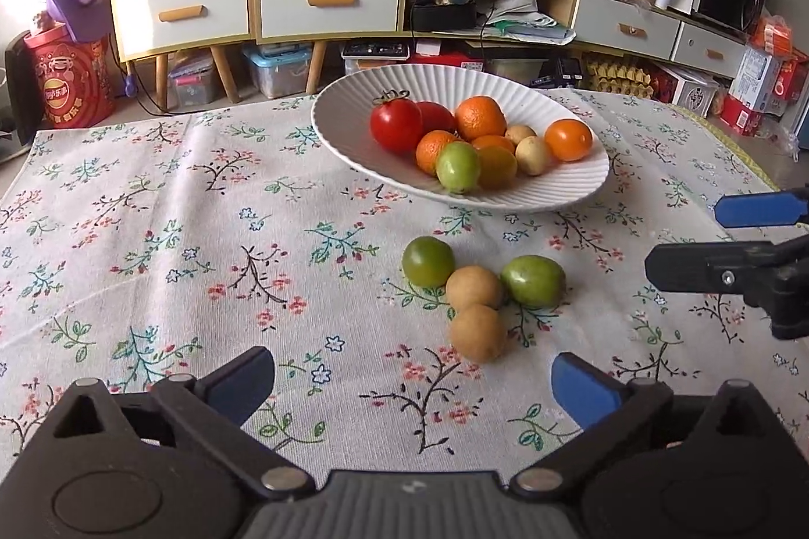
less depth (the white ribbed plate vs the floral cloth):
The floral cloth
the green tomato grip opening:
3 centimeters
